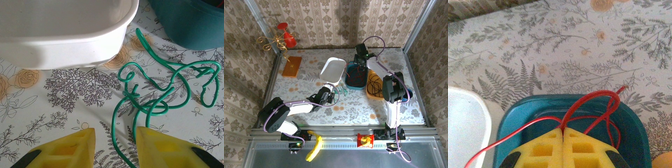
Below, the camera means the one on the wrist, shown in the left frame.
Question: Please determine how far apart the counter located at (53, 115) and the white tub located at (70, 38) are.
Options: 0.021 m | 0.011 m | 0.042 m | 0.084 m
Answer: 0.084 m

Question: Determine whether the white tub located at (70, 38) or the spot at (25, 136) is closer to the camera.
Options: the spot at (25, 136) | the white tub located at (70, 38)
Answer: the white tub located at (70, 38)

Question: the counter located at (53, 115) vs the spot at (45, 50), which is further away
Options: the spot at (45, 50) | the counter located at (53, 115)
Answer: the counter located at (53, 115)

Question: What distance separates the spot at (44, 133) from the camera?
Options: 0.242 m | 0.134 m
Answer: 0.134 m

